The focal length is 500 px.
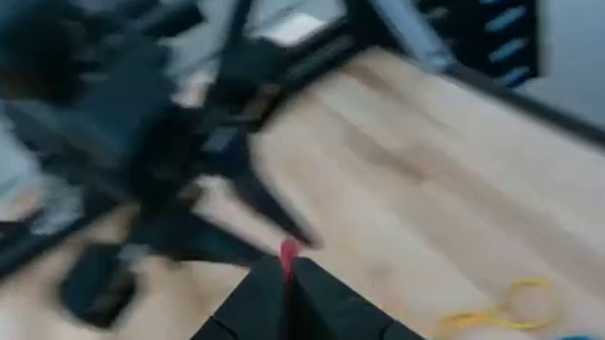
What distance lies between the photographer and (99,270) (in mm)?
232

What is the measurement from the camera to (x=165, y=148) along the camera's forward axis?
255 mm

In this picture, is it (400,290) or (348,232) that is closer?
(400,290)

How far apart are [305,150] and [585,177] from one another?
0.769ft

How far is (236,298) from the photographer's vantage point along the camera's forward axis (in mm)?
81

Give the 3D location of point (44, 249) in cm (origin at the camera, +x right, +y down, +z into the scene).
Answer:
(-29.0, 8.9, 52.0)

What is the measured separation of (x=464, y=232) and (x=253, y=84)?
19.4 centimetres

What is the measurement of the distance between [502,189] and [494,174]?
0.68 inches

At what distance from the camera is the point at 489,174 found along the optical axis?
0.400m

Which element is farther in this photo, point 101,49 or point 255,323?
point 101,49

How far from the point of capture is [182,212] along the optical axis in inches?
9.97

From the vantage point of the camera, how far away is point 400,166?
438 millimetres

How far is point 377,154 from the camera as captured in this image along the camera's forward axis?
18.06 inches

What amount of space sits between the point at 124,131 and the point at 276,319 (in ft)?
0.541

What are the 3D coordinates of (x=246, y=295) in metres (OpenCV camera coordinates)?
(-0.010, 0.021, 0.083)

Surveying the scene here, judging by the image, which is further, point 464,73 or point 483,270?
point 464,73

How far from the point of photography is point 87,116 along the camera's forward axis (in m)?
0.215

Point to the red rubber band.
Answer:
(287,255)
